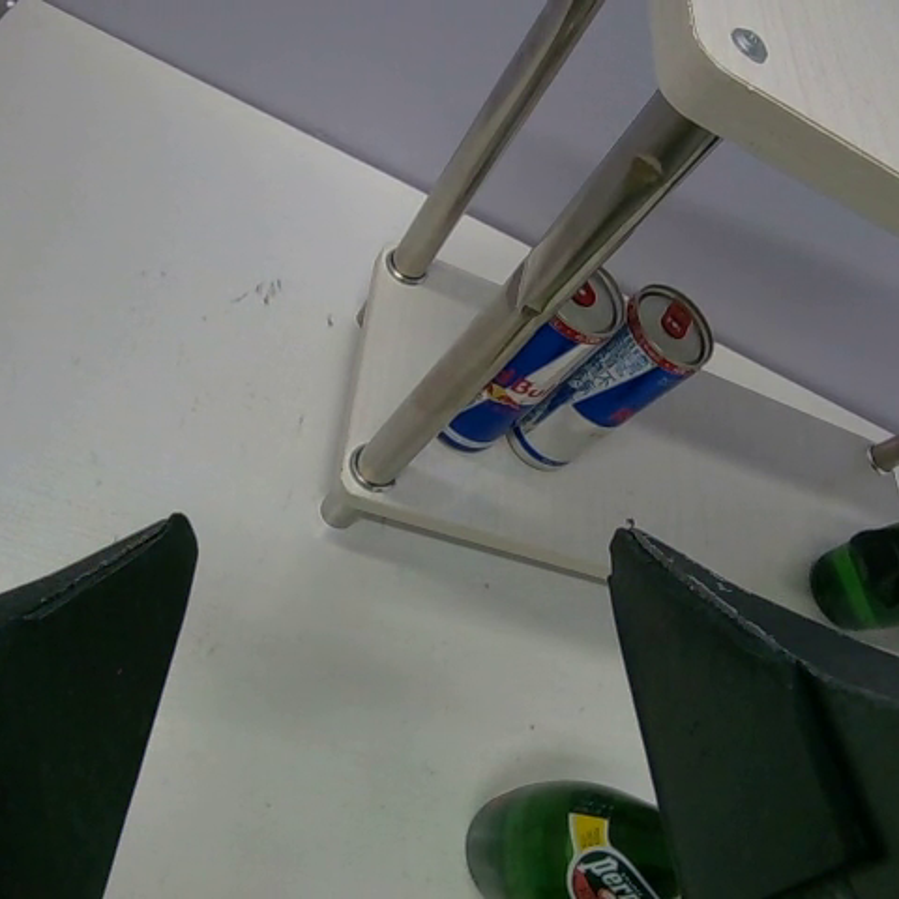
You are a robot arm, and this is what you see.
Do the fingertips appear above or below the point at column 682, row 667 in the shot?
Above

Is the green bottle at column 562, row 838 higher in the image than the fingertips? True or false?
False

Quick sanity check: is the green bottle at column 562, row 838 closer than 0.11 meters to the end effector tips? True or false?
False

